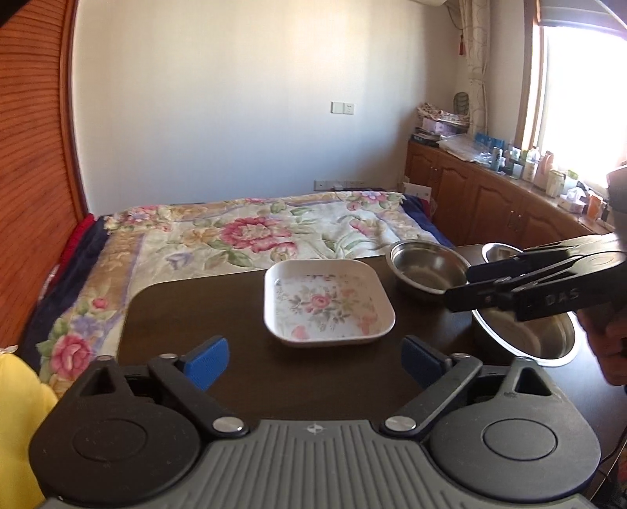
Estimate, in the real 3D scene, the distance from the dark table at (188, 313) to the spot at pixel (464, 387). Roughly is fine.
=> roughly 314 mm
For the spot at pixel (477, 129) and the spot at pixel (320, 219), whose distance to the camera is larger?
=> the spot at pixel (477, 129)
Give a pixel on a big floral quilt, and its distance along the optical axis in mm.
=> (250, 234), 1016 mm
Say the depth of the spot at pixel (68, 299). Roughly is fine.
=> roughly 554 mm
